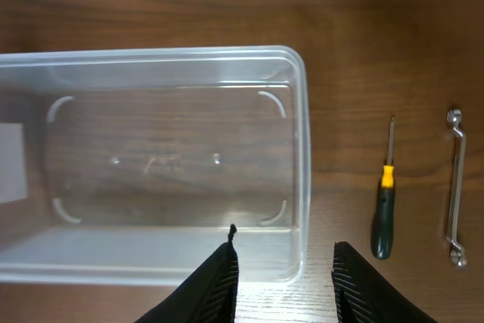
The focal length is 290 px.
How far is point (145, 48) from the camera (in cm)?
31.9
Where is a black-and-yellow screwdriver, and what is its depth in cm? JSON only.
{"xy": [383, 221], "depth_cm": 29.9}
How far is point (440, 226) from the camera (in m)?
0.31
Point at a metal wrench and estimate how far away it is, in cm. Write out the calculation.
Location: (454, 115)
Endpoints: (455, 108), (456, 266)
Span in pixels = √((456 - 455)² + (266 - 108)²) = 158 px
Physical span ≈ 16.6 cm
Depth = focal length × physical span / span in pixels = 290 × 16.6 / 158 = 30.5 cm
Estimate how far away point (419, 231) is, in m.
0.32
